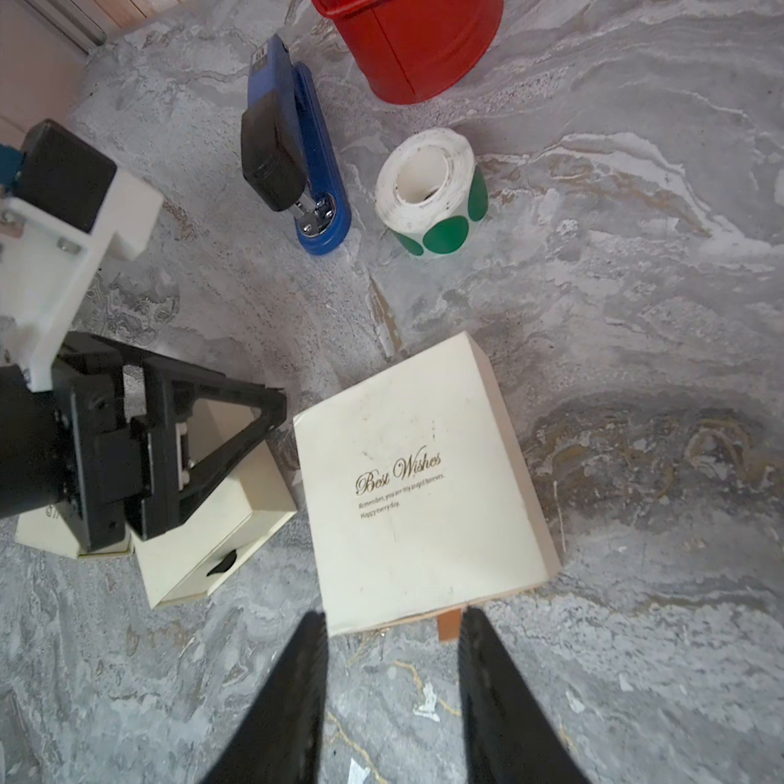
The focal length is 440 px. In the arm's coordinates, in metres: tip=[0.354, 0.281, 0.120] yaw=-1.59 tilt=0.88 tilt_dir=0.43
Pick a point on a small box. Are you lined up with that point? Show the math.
Small box: at (432, 537)
Going straight down, the gripper lands at: (492, 599)
Error right in the image ≈ -0.022 m
Error up in the image ≈ 0.019 m
Image right, in the arm's axes = (cos(yaw), sin(yaw)) = (cos(-1.59), sin(-1.59)) = (-0.019, -1.000)
Image up, in the arm's axes = (-sin(yaw), cos(yaw)) = (1.000, -0.019)
Move = error right · image right + error up · image up = -0.022 · (-0.019, -1.000) + 0.019 · (1.000, -0.019) = (0.019, 0.022) m
New position = tip + move = (0.354, 0.281) + (0.019, 0.022) = (0.373, 0.303) m
Length of the move = √(0.019² + 0.022²) = 0.029 m
Lined up (within 0.02 m)? 0.029 ≥ 0.02, so no
